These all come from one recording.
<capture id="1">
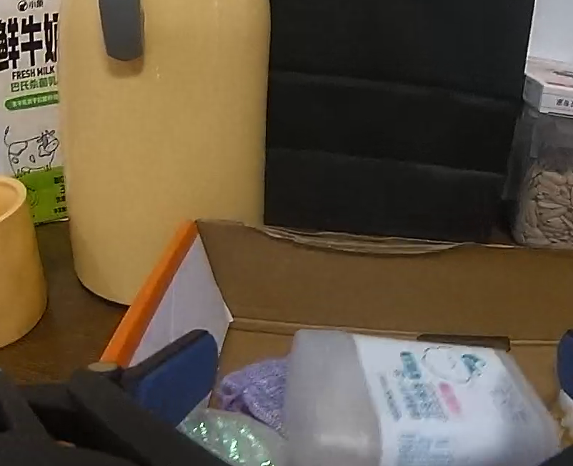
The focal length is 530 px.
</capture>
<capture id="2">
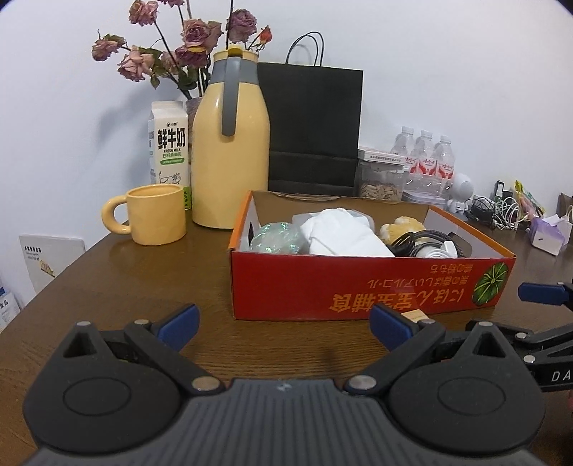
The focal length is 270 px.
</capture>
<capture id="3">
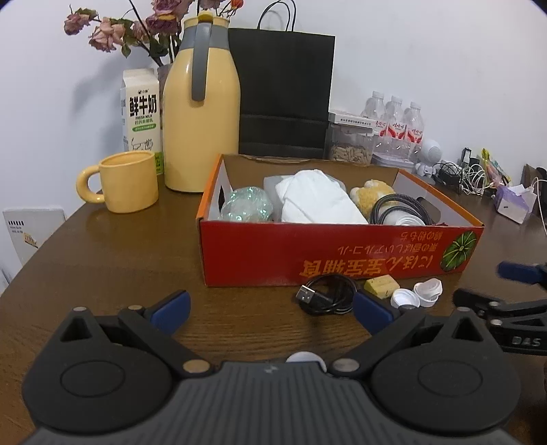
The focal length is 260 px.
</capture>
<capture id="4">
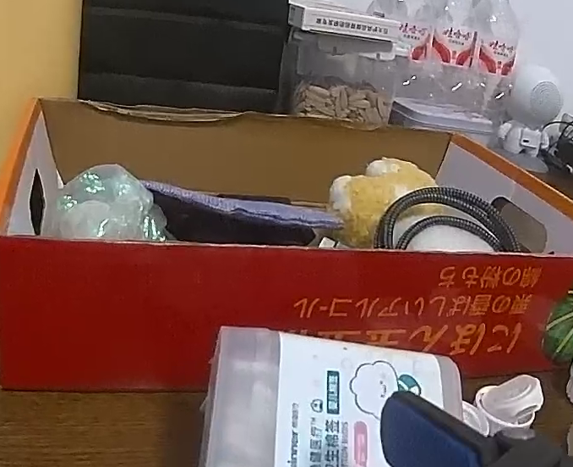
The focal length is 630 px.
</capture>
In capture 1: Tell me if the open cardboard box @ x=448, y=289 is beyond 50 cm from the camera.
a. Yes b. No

b

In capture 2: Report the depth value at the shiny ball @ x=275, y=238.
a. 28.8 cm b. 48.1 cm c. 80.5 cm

a

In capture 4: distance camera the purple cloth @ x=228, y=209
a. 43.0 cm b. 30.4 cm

b

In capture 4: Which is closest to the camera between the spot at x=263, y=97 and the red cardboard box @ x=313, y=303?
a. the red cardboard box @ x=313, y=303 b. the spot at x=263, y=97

a

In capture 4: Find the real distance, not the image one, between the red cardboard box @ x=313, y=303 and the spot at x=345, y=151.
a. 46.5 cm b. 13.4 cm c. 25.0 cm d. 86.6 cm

c

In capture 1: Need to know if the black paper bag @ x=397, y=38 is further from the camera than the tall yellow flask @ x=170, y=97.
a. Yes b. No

a

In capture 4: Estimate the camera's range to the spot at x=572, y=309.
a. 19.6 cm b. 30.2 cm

b

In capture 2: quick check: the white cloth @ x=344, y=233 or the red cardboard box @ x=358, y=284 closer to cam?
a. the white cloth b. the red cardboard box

b

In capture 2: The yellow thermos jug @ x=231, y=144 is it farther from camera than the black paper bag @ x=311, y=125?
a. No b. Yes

a

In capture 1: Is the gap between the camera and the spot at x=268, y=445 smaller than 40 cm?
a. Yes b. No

a

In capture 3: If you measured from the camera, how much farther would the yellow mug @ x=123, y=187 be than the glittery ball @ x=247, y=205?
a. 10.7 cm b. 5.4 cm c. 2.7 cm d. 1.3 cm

b

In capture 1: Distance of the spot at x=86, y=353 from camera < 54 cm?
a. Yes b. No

a

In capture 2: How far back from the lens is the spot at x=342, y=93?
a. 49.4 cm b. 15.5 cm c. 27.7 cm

a

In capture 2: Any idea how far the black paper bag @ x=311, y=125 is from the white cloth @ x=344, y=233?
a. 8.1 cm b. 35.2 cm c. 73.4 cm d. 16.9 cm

b

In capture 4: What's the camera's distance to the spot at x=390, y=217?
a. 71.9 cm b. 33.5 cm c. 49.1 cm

b

